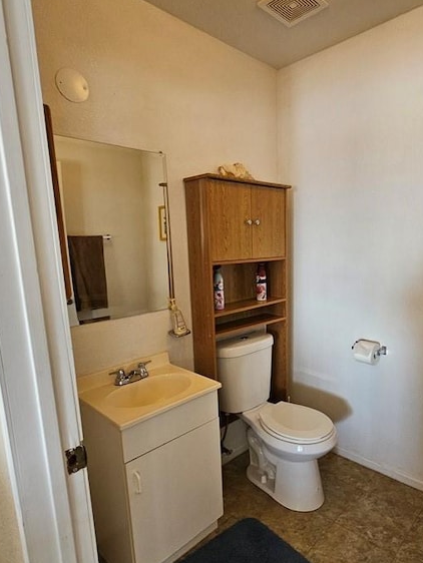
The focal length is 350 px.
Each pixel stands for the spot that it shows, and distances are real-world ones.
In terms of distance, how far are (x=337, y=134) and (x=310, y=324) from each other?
1166 mm

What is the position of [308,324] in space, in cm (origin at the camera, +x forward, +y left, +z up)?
(227, -66, -29)

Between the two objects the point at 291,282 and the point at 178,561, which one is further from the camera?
the point at 291,282

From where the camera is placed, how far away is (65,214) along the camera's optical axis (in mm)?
1569

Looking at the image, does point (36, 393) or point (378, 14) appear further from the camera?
point (378, 14)

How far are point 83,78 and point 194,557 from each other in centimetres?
214

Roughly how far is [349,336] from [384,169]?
96cm

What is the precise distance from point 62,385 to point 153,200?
123 centimetres

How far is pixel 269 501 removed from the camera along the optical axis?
1816 millimetres

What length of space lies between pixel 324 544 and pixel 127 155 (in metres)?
2.05

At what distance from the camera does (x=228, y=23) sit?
6.11 ft

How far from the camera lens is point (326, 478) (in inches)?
76.8

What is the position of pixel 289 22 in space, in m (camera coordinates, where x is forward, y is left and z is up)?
(1.81, -0.41, 1.29)

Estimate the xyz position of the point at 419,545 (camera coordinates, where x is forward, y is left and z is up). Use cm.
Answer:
(144, -97, -123)

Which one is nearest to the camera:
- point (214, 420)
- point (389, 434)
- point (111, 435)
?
point (111, 435)

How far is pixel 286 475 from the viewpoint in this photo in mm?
1759

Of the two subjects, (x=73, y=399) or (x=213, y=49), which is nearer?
(x=73, y=399)

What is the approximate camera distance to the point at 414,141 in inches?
66.8

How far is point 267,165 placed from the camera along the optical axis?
2.32 meters

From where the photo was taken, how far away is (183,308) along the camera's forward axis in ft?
6.39

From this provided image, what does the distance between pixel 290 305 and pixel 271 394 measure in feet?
2.05

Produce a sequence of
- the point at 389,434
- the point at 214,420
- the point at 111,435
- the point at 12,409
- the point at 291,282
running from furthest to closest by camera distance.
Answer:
the point at 291,282 > the point at 389,434 > the point at 214,420 > the point at 111,435 > the point at 12,409

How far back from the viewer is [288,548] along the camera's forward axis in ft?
4.92
